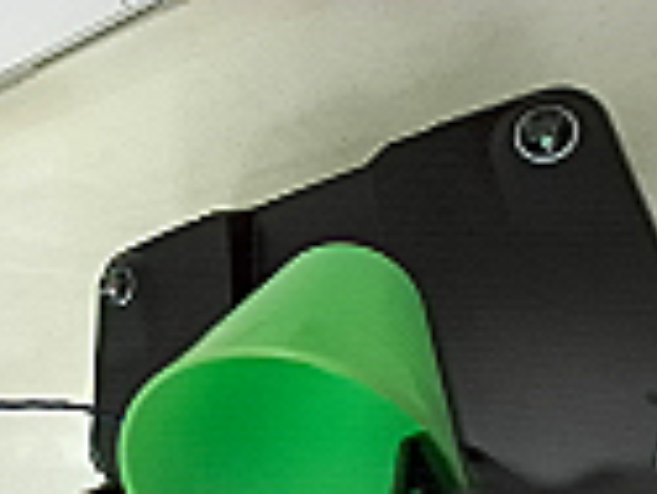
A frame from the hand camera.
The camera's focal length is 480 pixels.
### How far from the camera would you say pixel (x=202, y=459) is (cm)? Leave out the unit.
15.2

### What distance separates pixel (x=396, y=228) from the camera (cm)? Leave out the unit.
45.7

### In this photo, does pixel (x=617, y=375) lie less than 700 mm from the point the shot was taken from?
Yes

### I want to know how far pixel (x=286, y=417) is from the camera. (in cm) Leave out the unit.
16.8

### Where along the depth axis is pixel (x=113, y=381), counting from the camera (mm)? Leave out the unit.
601

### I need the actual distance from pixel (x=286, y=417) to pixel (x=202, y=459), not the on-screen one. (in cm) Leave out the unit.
3.0

